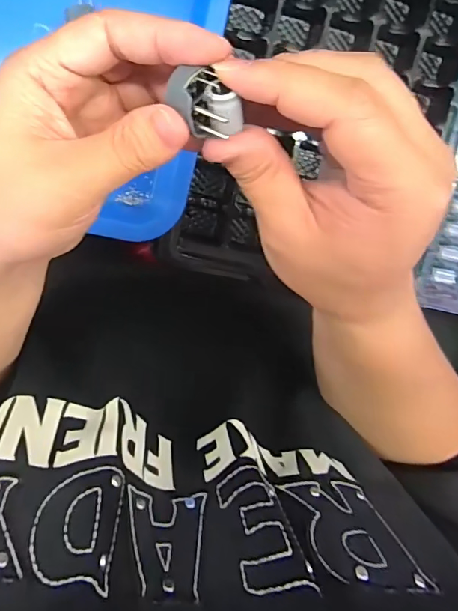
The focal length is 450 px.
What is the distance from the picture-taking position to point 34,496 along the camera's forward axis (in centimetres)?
22.7

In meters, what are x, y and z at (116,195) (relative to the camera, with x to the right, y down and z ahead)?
(-0.092, -0.092, 0.345)

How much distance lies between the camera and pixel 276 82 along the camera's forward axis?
0.15 metres

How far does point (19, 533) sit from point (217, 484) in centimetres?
10.5

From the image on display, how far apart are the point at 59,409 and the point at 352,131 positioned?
0.22 metres

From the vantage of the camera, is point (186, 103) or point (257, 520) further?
point (257, 520)

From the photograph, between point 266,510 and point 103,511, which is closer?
point 103,511

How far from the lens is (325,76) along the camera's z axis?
146 mm

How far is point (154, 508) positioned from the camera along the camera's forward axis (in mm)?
262

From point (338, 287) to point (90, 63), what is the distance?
13.8 centimetres

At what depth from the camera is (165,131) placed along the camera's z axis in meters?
0.16

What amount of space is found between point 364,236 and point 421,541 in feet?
0.62

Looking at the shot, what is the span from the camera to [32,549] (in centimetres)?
21.1

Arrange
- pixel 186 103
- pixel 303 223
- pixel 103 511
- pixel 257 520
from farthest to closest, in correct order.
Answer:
pixel 257 520, pixel 103 511, pixel 303 223, pixel 186 103

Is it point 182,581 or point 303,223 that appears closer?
point 303,223

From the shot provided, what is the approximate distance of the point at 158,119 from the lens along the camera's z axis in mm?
160

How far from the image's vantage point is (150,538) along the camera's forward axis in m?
0.25

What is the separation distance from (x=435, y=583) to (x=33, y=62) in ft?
0.98

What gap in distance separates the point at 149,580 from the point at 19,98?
0.21m

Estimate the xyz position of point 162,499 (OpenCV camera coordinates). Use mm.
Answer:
(-39, 97, 268)

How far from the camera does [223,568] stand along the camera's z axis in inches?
9.51

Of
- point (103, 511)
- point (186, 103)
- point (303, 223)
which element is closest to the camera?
point (186, 103)

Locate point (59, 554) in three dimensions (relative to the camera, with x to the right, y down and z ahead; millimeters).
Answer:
(-75, 100, 212)
